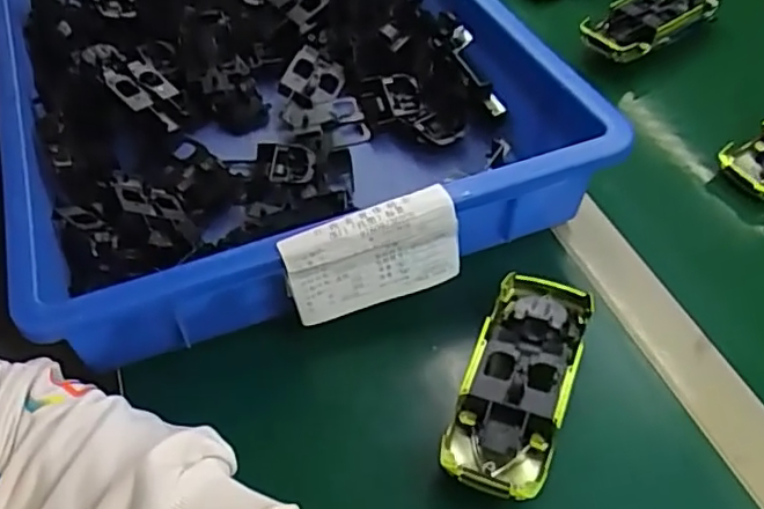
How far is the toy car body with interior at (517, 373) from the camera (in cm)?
37.0
